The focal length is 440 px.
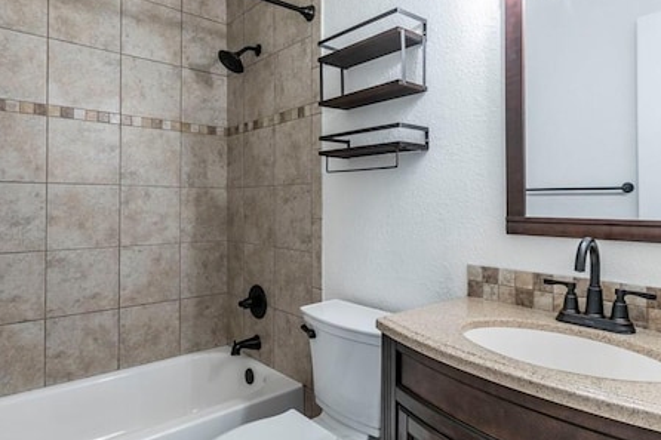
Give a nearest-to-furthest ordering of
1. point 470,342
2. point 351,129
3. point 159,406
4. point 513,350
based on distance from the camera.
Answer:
point 470,342
point 513,350
point 351,129
point 159,406

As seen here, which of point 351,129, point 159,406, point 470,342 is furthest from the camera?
point 159,406

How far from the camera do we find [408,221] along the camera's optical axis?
5.12 ft

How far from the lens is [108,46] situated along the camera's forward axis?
2.12m

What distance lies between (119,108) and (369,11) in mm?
1340

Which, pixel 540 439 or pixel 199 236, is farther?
pixel 199 236

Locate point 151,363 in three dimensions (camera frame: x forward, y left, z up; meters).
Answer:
(2.31, 0.91, -0.73)

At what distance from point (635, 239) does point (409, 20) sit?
992 mm

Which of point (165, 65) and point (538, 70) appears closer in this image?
point (538, 70)

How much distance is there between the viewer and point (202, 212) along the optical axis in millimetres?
2484

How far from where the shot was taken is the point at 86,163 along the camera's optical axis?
210cm

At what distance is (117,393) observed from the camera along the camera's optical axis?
219 cm

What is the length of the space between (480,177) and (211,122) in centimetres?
169

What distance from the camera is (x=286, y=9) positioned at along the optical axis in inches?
80.3

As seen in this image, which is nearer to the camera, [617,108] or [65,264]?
[617,108]

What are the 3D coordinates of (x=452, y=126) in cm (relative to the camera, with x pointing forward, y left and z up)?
(139, -39, 30)

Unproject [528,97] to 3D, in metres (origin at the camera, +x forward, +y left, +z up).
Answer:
(1.22, -0.56, 0.35)

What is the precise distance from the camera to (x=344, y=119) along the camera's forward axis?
181cm

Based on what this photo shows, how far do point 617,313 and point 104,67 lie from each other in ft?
7.53

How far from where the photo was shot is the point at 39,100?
6.43 feet

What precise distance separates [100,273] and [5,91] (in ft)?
3.01

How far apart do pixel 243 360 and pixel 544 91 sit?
1.96 meters

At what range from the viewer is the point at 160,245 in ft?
7.68
